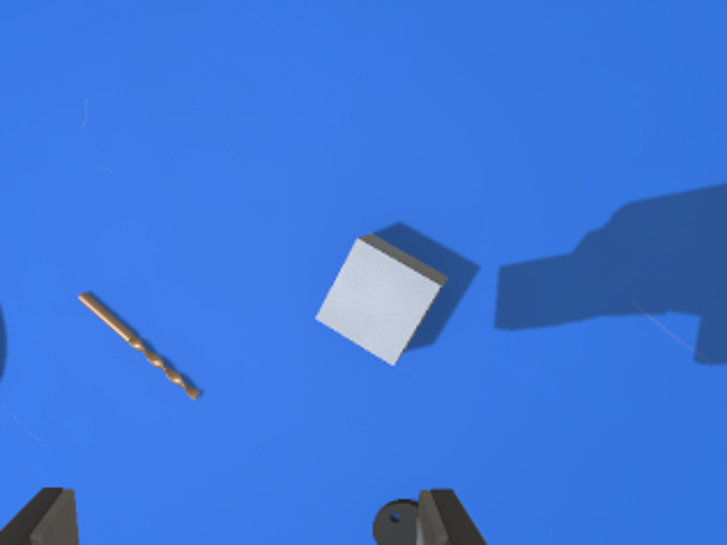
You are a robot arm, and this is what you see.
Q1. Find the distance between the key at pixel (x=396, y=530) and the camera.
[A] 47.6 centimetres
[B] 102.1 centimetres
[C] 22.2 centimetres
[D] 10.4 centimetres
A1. [C]

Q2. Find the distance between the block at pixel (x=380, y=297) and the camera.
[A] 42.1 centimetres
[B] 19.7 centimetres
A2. [B]

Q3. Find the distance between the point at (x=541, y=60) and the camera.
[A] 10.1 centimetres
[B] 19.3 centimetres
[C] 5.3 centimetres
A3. [B]

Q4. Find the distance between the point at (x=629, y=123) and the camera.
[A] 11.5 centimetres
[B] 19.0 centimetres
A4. [B]

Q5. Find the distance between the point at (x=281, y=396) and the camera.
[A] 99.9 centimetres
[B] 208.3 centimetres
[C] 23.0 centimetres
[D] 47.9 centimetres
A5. [C]

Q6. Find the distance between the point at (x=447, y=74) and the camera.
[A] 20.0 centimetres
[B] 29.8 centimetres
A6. [A]

